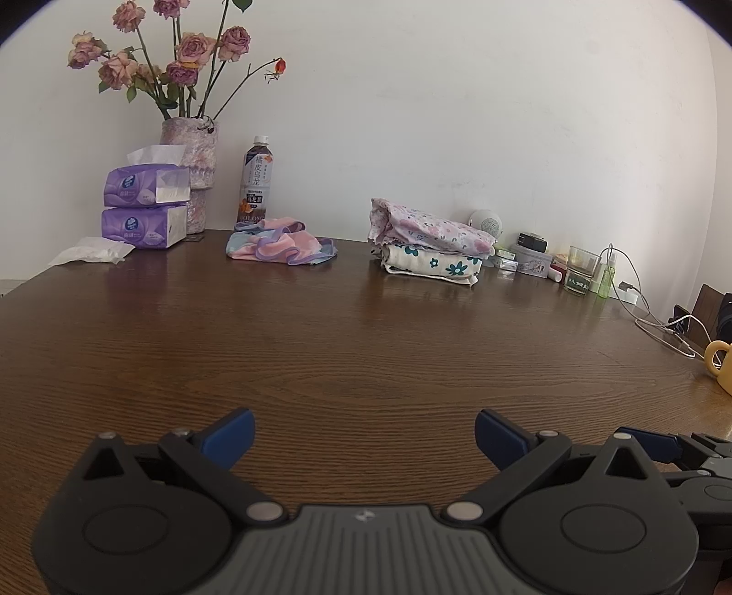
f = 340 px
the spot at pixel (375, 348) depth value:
0.292 m
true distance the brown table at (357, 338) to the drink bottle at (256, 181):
0.486 m
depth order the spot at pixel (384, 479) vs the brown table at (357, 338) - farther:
the brown table at (357, 338)
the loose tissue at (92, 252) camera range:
0.390 m
